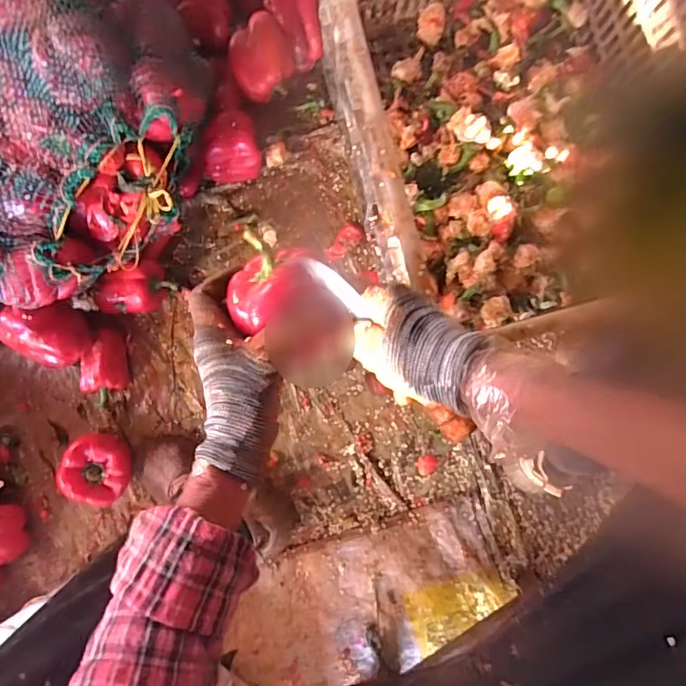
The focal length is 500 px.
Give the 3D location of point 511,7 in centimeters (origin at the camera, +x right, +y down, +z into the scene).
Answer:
(23.4, -46.6, 72.4)

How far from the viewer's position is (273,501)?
29.23 inches

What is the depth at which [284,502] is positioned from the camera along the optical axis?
0.745 meters

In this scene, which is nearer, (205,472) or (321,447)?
(205,472)

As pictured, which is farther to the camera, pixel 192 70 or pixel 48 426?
pixel 48 426

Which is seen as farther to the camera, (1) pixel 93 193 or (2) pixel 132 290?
(2) pixel 132 290

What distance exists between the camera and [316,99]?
0.775 m

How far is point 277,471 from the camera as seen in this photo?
0.748 meters

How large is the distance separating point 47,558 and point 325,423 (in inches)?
19.90

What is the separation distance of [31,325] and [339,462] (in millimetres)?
473

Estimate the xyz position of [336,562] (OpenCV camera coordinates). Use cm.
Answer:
(-1.0, 32.9, 73.5)

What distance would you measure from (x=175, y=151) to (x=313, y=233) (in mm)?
231

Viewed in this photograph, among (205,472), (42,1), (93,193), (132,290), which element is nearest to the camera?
(205,472)

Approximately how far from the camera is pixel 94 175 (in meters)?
0.604

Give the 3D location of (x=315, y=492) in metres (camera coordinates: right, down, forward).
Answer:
(-0.043, 0.227, 0.747)

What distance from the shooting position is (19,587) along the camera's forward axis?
2.487 ft

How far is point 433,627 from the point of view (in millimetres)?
717

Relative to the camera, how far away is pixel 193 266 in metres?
0.783

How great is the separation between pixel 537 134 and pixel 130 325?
643 mm

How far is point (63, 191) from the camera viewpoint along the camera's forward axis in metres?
0.589

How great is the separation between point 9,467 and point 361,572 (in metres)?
0.583

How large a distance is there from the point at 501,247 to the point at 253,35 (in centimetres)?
45.2

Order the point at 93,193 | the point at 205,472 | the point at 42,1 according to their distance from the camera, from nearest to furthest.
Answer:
the point at 205,472 → the point at 42,1 → the point at 93,193
